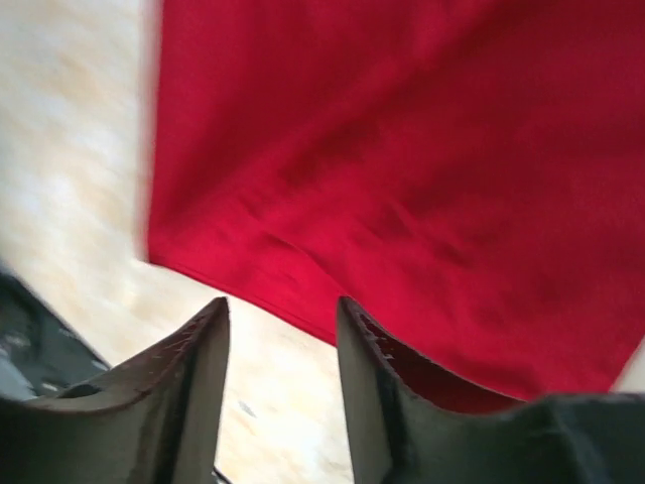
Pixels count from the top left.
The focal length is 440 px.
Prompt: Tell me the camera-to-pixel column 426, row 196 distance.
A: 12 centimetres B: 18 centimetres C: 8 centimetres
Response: B

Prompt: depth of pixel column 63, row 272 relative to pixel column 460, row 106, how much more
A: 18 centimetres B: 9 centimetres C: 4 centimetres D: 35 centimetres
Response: A

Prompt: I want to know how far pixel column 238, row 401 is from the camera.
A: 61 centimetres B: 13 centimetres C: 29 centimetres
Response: C

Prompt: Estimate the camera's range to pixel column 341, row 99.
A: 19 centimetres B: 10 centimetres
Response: A

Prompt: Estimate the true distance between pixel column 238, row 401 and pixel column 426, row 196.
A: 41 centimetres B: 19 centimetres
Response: B

